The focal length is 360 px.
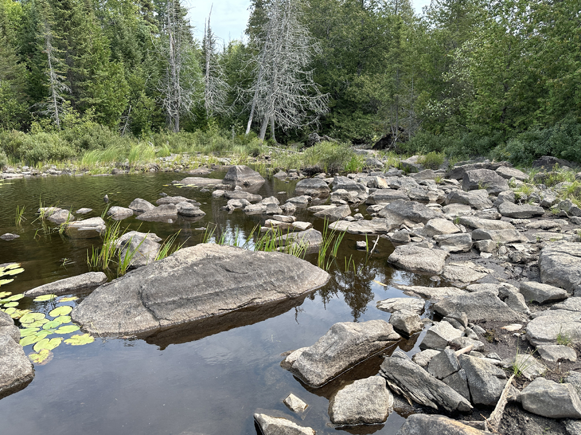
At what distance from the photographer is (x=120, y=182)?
502 inches

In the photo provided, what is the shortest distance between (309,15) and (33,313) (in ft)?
103

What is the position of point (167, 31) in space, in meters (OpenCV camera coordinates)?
(-9.31, -14.07, 26.95)

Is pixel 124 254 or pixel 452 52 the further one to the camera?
pixel 452 52

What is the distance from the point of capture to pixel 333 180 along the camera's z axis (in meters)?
13.5

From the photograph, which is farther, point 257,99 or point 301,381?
point 257,99

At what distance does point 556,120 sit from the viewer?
45.4ft

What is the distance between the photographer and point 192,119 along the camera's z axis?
28.9 meters

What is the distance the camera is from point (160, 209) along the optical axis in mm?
8289

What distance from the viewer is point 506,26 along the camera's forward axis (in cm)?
1644

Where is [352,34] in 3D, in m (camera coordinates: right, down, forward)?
(4.83, -14.38, 27.92)

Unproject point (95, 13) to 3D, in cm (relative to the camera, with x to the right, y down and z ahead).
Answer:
(-1580, -1656, 2881)

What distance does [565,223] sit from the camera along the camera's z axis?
6.59 meters

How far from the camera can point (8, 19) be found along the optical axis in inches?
1005

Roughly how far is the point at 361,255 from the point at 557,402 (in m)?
3.83

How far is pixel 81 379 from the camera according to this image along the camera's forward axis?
2881mm

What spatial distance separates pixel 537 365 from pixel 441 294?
5.38 feet

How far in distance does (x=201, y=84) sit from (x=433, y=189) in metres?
24.1

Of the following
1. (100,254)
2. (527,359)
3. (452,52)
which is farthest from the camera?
(452,52)

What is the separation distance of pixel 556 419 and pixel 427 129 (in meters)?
21.9

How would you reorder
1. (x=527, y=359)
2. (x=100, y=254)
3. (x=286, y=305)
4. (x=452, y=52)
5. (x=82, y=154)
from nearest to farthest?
1. (x=527, y=359)
2. (x=286, y=305)
3. (x=100, y=254)
4. (x=82, y=154)
5. (x=452, y=52)

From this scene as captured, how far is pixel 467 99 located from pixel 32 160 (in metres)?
21.8

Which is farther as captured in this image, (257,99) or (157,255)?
(257,99)
